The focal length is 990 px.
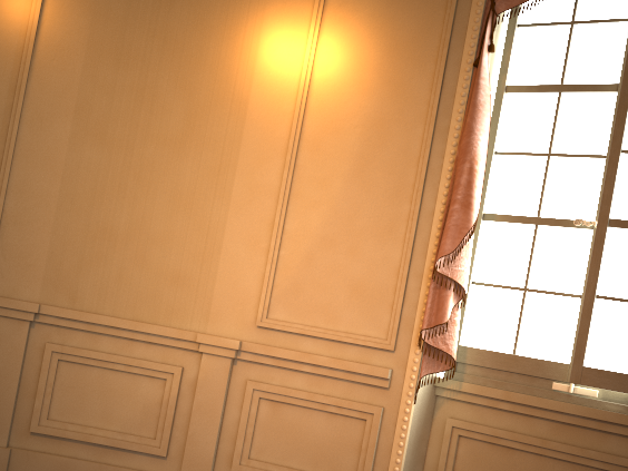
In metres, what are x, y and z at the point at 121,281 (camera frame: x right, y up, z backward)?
(-0.95, -0.23, -4.87)

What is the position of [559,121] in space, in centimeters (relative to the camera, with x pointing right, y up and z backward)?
(113, 52, -459)

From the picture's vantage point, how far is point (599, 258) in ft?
13.8

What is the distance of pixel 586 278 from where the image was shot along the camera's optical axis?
4338mm

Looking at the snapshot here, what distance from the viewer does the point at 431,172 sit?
4615 mm

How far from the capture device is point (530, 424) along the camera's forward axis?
4.38m

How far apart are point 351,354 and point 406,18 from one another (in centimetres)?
162

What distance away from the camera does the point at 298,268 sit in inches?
188

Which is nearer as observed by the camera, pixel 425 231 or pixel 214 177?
pixel 425 231

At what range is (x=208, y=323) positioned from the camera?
4.81 metres

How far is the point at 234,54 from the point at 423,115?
1008mm

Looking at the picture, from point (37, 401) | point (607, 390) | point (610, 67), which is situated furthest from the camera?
point (37, 401)

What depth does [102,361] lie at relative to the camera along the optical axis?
15.8 ft

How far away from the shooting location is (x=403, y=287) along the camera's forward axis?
4553 mm

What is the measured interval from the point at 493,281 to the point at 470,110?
0.80m

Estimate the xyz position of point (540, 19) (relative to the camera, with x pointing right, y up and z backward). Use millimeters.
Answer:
(1070, 1015, -4753)

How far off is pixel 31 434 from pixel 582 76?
3123mm

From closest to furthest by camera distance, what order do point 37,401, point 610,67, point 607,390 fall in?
1. point 607,390
2. point 610,67
3. point 37,401

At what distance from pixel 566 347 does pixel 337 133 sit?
4.85 ft

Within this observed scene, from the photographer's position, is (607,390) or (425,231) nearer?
(607,390)

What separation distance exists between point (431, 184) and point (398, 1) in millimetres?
912

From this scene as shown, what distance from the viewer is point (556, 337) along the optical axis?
4.39m
